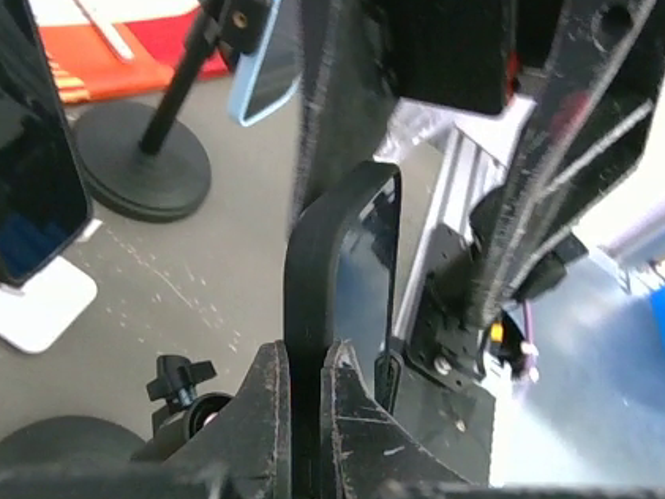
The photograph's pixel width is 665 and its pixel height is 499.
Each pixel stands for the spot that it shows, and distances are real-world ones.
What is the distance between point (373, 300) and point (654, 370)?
69.3 cm

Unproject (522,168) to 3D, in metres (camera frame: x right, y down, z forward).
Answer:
(0.048, -0.020, 0.159)

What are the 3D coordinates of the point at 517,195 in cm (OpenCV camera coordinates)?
(4.7, -1.4, 16.0)

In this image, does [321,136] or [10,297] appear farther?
[10,297]

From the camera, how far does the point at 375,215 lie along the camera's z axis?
0.16 m

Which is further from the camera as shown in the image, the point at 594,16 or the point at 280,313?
the point at 280,313

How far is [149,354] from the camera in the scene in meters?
0.39

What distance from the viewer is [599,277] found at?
800 mm

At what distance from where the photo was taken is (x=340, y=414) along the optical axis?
9.7 centimetres

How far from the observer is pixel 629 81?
6.90 inches

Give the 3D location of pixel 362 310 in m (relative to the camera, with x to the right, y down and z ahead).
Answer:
(0.008, 0.016, 0.160)

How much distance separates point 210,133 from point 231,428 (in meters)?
0.48

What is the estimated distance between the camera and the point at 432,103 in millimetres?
222

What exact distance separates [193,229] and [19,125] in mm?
191

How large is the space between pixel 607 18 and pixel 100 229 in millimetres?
361

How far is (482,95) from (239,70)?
0.20 m

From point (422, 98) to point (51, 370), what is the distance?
26.3cm

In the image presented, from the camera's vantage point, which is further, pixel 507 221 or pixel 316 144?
pixel 316 144

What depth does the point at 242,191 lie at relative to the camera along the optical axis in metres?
0.53

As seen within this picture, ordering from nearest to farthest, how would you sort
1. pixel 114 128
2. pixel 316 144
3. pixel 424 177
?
pixel 316 144
pixel 114 128
pixel 424 177

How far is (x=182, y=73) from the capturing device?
0.41 meters

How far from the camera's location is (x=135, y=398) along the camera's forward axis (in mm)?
368

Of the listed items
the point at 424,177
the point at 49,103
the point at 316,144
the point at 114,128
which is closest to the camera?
the point at 316,144
